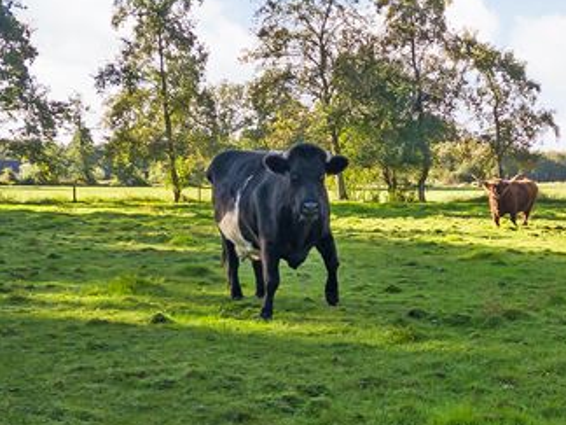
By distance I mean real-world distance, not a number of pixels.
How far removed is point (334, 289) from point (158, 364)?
4016 millimetres

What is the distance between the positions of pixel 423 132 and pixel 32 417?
41796mm

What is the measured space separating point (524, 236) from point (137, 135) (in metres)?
32.1

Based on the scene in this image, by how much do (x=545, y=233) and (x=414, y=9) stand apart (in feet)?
94.2

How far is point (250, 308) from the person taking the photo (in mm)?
11176

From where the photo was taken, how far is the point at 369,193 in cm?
5117

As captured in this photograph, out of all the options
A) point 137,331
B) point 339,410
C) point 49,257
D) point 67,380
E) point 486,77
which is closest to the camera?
point 339,410

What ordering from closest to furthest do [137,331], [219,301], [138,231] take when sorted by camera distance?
[137,331] → [219,301] → [138,231]

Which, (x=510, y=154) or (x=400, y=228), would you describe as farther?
(x=510, y=154)

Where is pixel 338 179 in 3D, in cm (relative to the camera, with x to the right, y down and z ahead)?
(397, -233, 5019)

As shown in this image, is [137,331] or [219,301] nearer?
[137,331]

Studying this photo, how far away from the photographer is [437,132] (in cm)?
4649

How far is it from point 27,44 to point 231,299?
4458 centimetres

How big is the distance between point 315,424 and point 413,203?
37.0m

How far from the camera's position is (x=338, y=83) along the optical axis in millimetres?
46865

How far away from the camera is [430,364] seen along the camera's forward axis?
7.55 meters

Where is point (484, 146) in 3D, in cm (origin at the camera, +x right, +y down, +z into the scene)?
(1483, -489, 5096)

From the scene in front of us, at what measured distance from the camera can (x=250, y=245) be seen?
11609 mm

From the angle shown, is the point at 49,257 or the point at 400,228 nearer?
the point at 49,257

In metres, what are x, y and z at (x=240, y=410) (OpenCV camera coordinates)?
(-0.36, 1.72, 6.20)

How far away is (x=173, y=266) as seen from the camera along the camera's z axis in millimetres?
16492

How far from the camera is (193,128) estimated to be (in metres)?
49.4

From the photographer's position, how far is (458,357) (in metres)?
7.79
